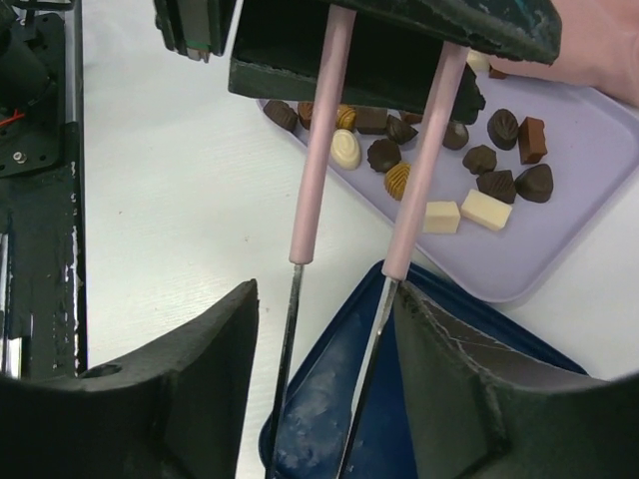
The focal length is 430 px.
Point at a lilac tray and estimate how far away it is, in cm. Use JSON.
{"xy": [491, 261], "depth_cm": 34.5}
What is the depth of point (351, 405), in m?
0.316
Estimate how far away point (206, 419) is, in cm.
8.5
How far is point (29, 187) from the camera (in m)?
0.403
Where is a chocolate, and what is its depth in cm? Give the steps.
Pixel: (503, 129)
Opposite edges: (503, 109), (503, 149)
Apparent size = 149 - 109 = 40 px
Real size ≈ 3.5 cm
Distance from the camera = focal length * real size / apparent size = 430 * 3.5 / 40 = 37.6 cm
